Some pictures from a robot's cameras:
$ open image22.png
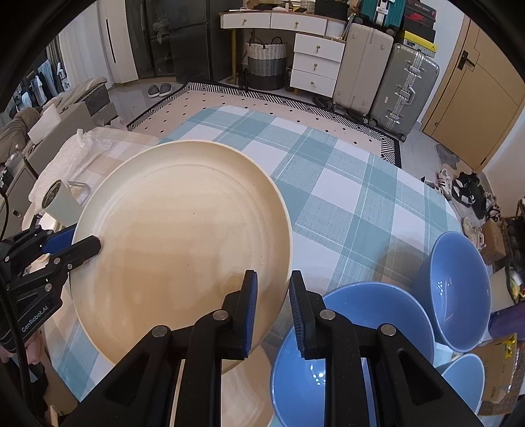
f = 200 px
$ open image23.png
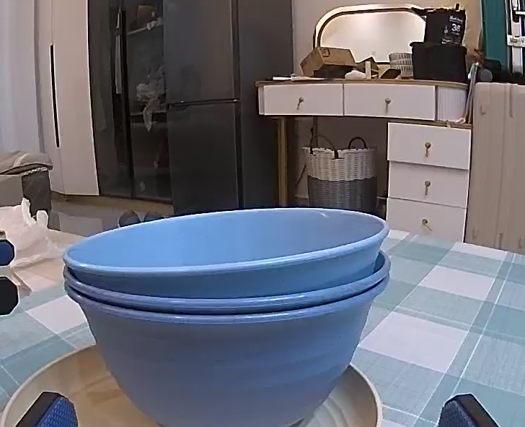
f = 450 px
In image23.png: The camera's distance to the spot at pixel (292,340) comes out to 19.1 cm.
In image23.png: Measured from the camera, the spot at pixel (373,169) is 235.7 cm away.
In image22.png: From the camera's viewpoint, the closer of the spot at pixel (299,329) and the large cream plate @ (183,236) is the spot at pixel (299,329).
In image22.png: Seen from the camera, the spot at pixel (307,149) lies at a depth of 40.6 cm.
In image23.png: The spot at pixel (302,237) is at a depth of 31.8 cm.
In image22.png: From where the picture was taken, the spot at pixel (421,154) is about 133.2 cm away.
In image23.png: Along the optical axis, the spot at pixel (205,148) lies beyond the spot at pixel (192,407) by 255.4 cm.
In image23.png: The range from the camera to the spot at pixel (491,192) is 187.7 cm.
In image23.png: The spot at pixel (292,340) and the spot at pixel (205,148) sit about 263.9 cm from each other.
